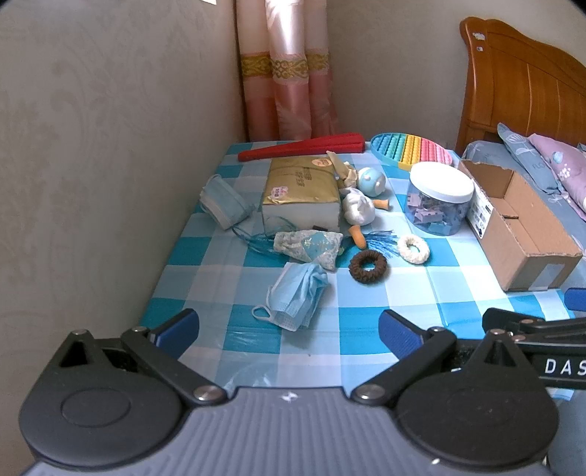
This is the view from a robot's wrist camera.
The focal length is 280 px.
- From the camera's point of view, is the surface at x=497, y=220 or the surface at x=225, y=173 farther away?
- the surface at x=225, y=173
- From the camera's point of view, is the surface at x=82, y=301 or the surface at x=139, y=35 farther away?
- the surface at x=139, y=35
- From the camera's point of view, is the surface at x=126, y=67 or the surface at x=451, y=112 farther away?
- the surface at x=451, y=112
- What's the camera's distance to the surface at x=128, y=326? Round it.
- about 0.25 metres
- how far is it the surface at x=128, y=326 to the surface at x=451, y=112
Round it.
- about 1.51 metres
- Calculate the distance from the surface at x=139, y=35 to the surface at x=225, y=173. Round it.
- about 0.33 metres
